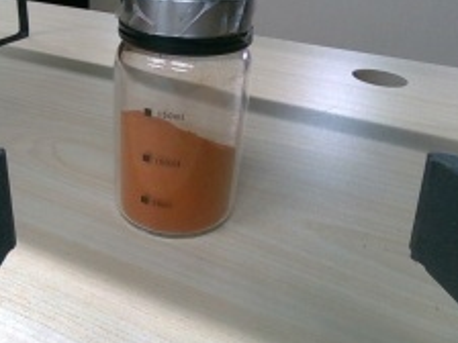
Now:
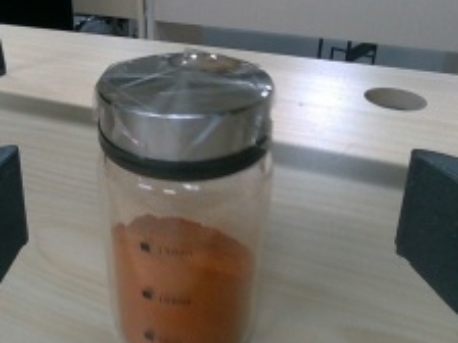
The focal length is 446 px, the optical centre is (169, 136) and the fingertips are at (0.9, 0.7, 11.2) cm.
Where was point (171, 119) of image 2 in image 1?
[174, 2]
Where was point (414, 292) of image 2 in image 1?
[368, 203]
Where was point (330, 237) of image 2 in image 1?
[304, 165]
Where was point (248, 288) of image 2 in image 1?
[230, 171]
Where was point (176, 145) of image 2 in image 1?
[177, 24]
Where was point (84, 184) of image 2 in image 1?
[96, 117]
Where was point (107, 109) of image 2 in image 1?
out of view
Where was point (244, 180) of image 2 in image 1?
[228, 66]
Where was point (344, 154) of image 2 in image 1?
[326, 112]
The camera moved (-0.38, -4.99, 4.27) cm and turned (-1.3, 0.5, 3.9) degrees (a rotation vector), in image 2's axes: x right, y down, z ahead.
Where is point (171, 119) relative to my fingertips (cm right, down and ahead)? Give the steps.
Match in image 1: (174, 2)
Lens distortion: small
Corrected for the turn = (174, 2) rotated by (1.3, -0.5, -3.9) degrees = (161, -9)
Disparity in y = -9 - 119 = -128 px
Pixels from centre = -9 - 136 = -145 px
Depth = (focal length * move down - pixels from centre * move ahead) / disparity = (446 * (-4.99) - (-145) * 4.27) / (-128) = (-2225.54 - (-619.15)) / (-128) = -1606.39 / (-128) = 12.5 cm
Right of the camera = (x - centre x) * depth / focal length = (171 - 169) * 12.5 / 446 = 0.1 cm
Down from the camera = (y - centre y) * depth / focal length = (119 - 136) * 12.5 / 446 = -0.5 cm
From the fingertips = (right, down, depth) - fingertips = (0.1, -0.5, 12.5) - (0.9, 0.7, 11.2) = (-0.8, -1.2, 1.3) cm
Would the fingertips close on that exact spot? no
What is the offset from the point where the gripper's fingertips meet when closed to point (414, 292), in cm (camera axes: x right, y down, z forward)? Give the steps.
Match in image 1: (368, 203)
Lens distortion: small
Corrected for the turn = (368, 203) rotated by (1.3, -0.5, -3.9) degrees = (367, 179)
Disparity in y = 179 - 292 = -113 px
Pixels from centre = 179 - 136 = 43 px
Depth = (focal length * move down - pixels from centre * move ahead) / disparity = (446 * (-4.99) - 43 * 4.27) / (-113) = (-2225.54 - 183.61) / (-113) = -2409.15 / (-113) = 21.3 cm
Right of the camera = (x - centre x) * depth / focal length = (414 - 169) * 21.3 / 446 = 11.7 cm
Down from the camera = (y - centre y) * depth / focal length = (292 - 136) * 21.3 / 446 = 7.5 cm
From the fingertips = (right, down, depth) - fingertips = (11.7, 7.5, 21.3) - (0.9, 0.7, 11.2) = (10.8, 6.8, 10.1) cm
Would the fingertips close on that exact spot? no
